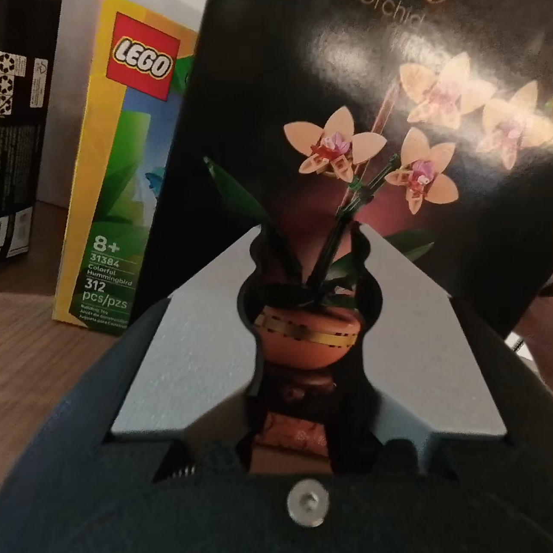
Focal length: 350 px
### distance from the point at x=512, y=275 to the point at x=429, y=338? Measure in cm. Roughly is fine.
around 11cm

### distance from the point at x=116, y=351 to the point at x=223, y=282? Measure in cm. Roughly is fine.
around 3cm

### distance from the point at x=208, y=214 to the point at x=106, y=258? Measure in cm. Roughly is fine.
around 10cm

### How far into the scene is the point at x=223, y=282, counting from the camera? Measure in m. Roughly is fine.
around 0.10m

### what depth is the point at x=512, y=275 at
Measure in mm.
around 157mm

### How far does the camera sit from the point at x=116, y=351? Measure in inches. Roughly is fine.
around 3in

